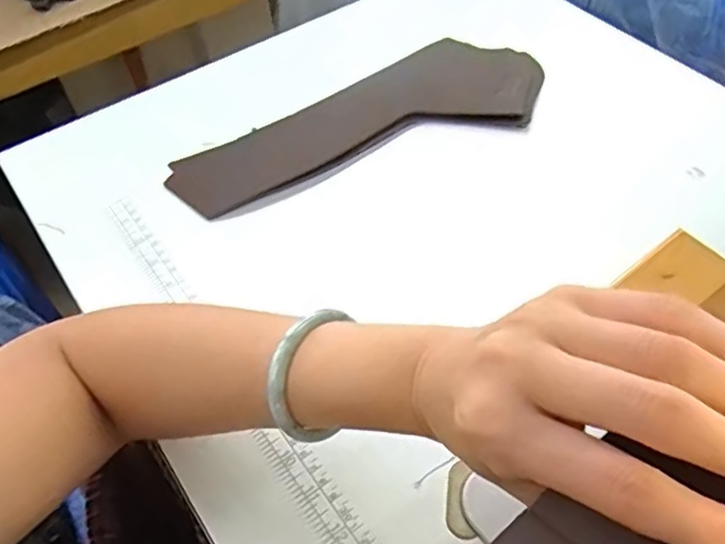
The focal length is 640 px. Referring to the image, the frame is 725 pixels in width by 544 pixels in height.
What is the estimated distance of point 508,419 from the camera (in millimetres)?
182

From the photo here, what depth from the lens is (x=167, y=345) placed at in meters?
0.313

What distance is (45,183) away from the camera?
602 millimetres

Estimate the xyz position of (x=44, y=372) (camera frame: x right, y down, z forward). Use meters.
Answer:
(-0.156, 0.049, 0.314)

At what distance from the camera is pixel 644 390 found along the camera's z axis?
0.535 ft

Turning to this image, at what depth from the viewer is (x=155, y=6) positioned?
662 mm

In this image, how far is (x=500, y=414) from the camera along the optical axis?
18.3cm

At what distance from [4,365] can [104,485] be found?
0.169 m

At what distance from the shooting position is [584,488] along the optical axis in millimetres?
170

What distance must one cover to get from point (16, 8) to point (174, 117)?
0.604 ft

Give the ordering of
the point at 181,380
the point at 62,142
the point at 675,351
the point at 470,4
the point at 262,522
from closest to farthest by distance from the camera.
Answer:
the point at 675,351 < the point at 181,380 < the point at 262,522 < the point at 62,142 < the point at 470,4

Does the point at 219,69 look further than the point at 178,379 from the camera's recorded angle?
Yes

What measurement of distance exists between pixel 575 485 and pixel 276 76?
581 mm

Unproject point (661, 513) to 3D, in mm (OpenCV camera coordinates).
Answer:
(76, 61, 161)

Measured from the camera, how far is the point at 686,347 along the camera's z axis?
16.7cm

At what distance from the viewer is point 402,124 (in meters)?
0.521

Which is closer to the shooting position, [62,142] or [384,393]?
[384,393]

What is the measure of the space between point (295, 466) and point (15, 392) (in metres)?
0.150

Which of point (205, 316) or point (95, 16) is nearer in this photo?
point (205, 316)

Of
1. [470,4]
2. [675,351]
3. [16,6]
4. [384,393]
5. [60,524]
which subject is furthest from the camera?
[470,4]

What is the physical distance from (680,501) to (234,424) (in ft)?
0.725

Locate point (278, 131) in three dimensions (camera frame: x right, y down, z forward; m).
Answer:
(-0.068, -0.114, 0.519)

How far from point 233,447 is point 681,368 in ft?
0.888
